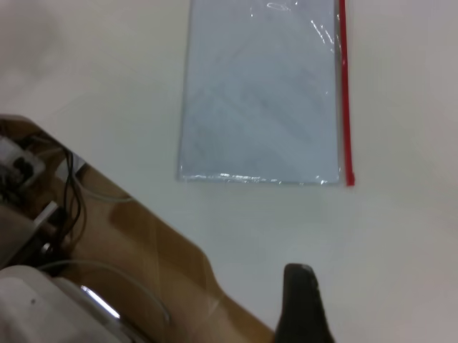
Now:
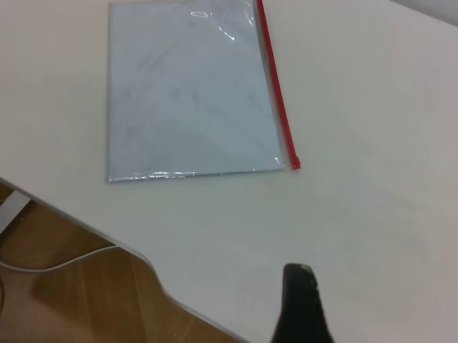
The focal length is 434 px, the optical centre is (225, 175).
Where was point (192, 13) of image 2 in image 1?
[268, 4]
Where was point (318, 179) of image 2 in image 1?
[370, 197]
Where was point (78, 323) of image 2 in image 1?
[147, 250]
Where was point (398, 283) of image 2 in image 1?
[428, 306]
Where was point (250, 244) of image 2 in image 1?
[296, 252]
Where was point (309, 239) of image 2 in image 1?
[351, 254]
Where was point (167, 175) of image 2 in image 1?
[230, 178]
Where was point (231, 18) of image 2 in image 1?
[309, 12]
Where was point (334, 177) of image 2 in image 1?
[386, 196]
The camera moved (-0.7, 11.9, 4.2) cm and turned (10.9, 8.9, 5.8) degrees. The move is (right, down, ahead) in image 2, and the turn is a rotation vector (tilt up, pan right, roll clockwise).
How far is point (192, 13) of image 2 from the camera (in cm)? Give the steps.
In image 1: (268, 4)
Lens distortion: small
Without the rotation = (268, 4) rotated by (-10.9, -8.9, -5.8) degrees = (187, 94)
Shift in y = 94 - 13 = 81 px
Pixels from centre = 94 - 175 = -81 px
Depth = (focal length * move down - pixels from centre * move ahead) / shift = (434 * 11.9 - (-81) * 4.2) / 81 = (5164.6 - (-340.2)) / 81 = 5504.8 / 81 = 68.0 cm
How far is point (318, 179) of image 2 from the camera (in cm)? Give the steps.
In image 1: (370, 197)
Lens distortion: small
Without the rotation = (370, 197) rotated by (-10.9, -8.9, -5.8) degrees = (306, 268)
Shift in y = 268 - 179 = 89 px
Pixels from centre = 268 - 175 = 93 px
Depth = (focal length * move down - pixels from centre * move ahead) / shift = (434 * 11.9 - 93 * 4.2) / 89 = (5164.6 - 390.6) / 89 = 4774 / 89 = 53.6 cm
